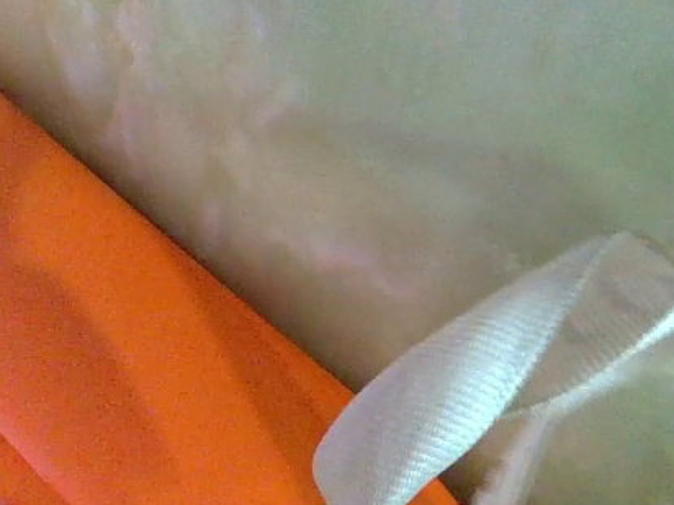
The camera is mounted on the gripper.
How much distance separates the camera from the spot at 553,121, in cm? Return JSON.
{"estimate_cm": 9.7}
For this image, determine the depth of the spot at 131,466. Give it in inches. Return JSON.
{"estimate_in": 5.4}
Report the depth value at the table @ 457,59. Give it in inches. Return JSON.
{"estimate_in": 4.0}
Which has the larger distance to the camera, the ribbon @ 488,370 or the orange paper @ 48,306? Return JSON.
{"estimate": "orange paper"}
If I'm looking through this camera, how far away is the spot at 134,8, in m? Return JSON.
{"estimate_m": 0.151}
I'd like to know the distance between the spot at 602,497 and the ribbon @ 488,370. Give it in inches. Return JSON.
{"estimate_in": 2.4}
